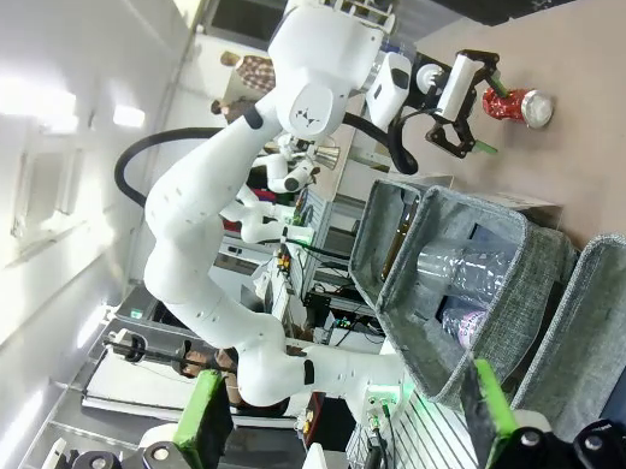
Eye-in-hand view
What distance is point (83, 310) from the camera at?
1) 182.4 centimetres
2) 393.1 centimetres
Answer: 2)
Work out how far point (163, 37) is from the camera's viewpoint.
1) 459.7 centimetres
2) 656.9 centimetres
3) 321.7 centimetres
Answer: 1)
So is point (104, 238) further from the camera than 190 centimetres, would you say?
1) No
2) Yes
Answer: 2)
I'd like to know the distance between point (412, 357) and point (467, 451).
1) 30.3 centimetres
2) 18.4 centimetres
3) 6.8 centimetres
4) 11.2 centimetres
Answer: 1)
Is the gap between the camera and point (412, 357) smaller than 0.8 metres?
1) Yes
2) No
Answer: 1)
